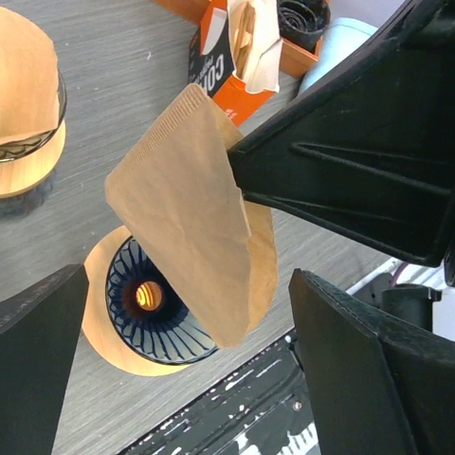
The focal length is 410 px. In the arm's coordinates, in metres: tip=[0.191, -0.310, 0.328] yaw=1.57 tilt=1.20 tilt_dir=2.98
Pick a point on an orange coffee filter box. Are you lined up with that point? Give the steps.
Orange coffee filter box: pixel (235, 45)
Spot straight below the gripper: (99, 317)
Gap right in the picture ≈ 0.134 m
Gap up in the picture ≈ 0.303 m
Picture right, in the arm's axes = (cos(yaw), sin(yaw)) = (cos(1.57), sin(1.57)) = (0.001, 1.000)
Picture up, in the arm's axes = (-sin(yaw), cos(yaw)) = (-1.000, 0.001)
Move = gap right × picture right + gap up × picture up = 0.134 × (0.001, 1.000) + 0.303 × (-1.000, 0.001) = (-0.303, 0.134) m
Target = tip + move = (0.191, -0.310) + (-0.303, 0.134) = (-0.112, -0.176) m
Length of the move = √((-0.303)² + 0.134²) = 0.331 m
Lined up (within 0.02 m)? 0.331 ≥ 0.02, so no
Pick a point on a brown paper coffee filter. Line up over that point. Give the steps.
Brown paper coffee filter: pixel (202, 232)
Spot straight below the gripper: (99, 317)
Gap right in the picture ≈ 0.012 m
Gap up in the picture ≈ 0.022 m
Picture right, in the arm's axes = (cos(yaw), sin(yaw)) = (cos(1.57), sin(1.57)) = (0.001, 1.000)
Picture up, in the arm's axes = (-sin(yaw), cos(yaw)) = (-1.000, 0.001)
Move = gap right × picture right + gap up × picture up = 0.012 × (0.001, 1.000) + 0.022 × (-1.000, 0.001) = (-0.022, 0.012) m
Target = tip + move = (0.191, -0.310) + (-0.022, 0.012) = (0.169, -0.298) m
Length of the move = √((-0.022)² + 0.012²) = 0.025 m
Already lined up (within 0.02 m)? 0.025 ≥ 0.02, so no
